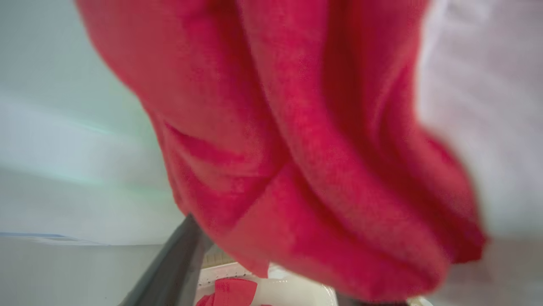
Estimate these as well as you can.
point (70, 275) distance from lens = 246 mm.
depth of point (74, 266) = 249 mm.
distance point (74, 266) to point (70, 275) = 12 mm.
